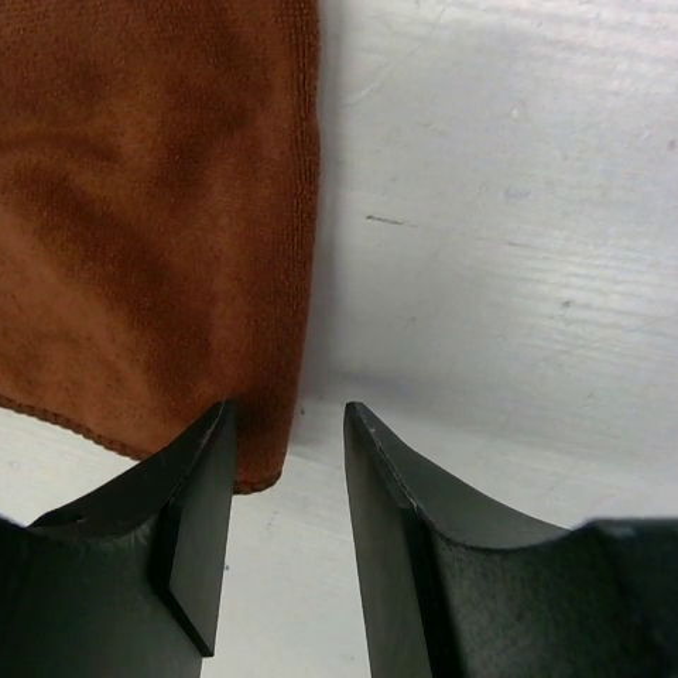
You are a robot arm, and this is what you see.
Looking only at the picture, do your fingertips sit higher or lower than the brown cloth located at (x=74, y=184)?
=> Lower.
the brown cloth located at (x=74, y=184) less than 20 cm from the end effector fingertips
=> Yes.
